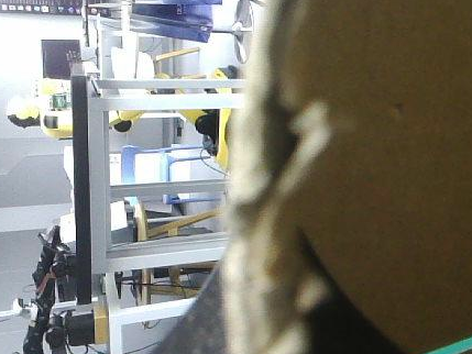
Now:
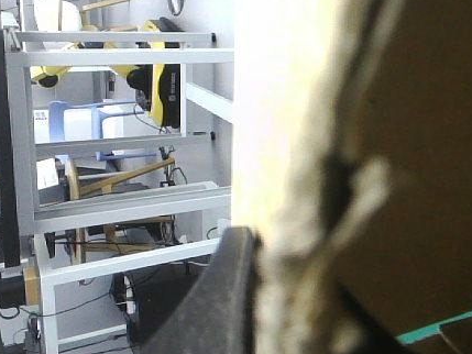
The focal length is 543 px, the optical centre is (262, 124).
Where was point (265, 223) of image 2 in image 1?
moved
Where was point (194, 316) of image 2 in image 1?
on the gripper
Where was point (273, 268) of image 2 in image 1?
moved
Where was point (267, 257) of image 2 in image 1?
moved
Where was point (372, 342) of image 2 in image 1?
on the gripper
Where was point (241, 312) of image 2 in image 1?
on the gripper
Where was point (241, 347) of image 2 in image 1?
on the gripper
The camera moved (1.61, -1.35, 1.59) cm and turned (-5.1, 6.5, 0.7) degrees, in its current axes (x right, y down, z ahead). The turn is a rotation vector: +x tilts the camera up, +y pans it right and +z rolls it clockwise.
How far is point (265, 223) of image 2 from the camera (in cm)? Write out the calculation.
Same point in image 1: it moved, so can't triangulate
Depth ≈ 10.4 cm
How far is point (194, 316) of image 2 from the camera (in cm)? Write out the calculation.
Same point in image 1: it moves with the camera, so can't triangulate
Depth ≈ 8.2 cm
